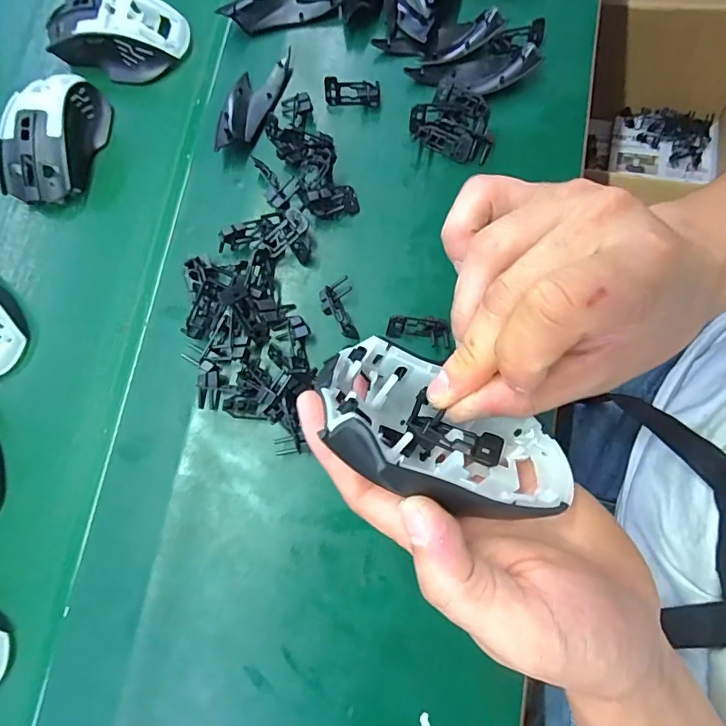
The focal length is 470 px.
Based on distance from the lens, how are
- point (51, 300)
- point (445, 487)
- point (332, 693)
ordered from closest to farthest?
point (445, 487), point (332, 693), point (51, 300)

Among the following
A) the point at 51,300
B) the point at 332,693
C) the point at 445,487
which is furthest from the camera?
the point at 51,300

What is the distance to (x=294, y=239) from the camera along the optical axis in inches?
13.48

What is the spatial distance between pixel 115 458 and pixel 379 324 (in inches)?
8.16

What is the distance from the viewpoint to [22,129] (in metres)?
0.346

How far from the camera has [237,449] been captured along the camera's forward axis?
12.96 inches

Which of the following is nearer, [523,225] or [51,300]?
[523,225]

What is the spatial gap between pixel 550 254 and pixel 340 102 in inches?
10.65

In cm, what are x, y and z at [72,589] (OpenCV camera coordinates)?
(-19.6, 15.3, 31.8)

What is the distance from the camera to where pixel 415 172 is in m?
0.364

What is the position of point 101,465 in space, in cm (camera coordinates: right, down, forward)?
(-18.4, 7.3, 33.3)

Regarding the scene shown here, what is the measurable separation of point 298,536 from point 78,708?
6.70 inches

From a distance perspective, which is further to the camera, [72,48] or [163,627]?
[72,48]

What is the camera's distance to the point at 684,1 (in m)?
0.747

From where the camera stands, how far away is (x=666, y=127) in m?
0.873

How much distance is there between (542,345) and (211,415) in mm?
244

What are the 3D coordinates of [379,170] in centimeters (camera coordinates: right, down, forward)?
(1.3, -14.9, 36.3)

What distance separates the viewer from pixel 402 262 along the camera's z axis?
1.140 ft

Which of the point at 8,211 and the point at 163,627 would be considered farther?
the point at 8,211

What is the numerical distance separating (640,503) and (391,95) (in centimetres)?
36.4

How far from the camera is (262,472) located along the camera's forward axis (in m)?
0.326

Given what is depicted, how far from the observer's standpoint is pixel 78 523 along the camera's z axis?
325mm

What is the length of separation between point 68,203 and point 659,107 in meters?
0.990
